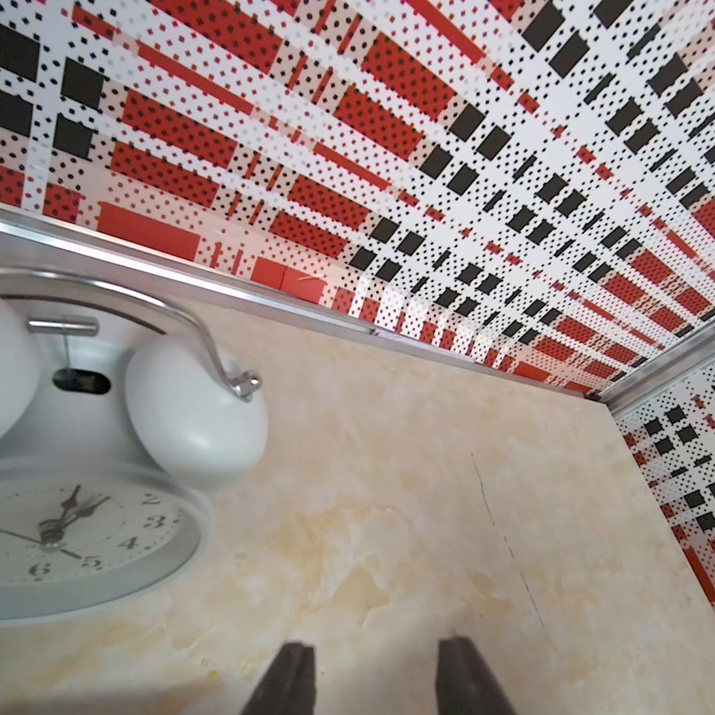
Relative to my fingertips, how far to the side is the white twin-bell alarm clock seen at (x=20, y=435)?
Left 0.090 meters

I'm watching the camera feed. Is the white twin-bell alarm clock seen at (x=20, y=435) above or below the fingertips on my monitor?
Above

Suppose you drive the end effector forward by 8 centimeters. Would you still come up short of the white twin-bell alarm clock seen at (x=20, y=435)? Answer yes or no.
No

